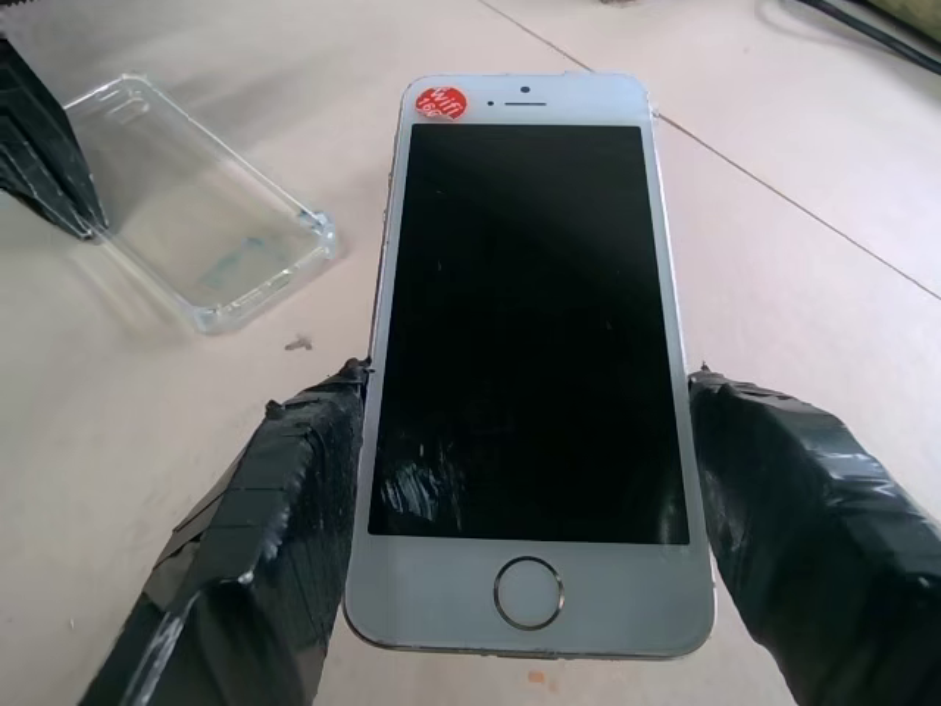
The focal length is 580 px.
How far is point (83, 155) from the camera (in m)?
0.206
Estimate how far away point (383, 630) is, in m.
0.085
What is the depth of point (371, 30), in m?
0.285
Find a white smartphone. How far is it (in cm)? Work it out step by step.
Position in the image: (525, 369)
Opposite edges: (371, 366), (684, 366)
Apparent span = 684 − 371 = 313 px
Physical span ≈ 5.4 cm
Depth = focal length × physical span ÷ apparent span = 580 × 5.4 ÷ 313 = 10.0 cm
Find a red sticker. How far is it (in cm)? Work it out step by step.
Position in the image: (441, 103)
Opposite edges: (415, 102), (466, 102)
Apparent span = 466 − 415 = 51 px
Physical span ≈ 1.1 cm
Depth = focal length × physical span ÷ apparent span = 580 × 1.1 ÷ 51 = 12.5 cm
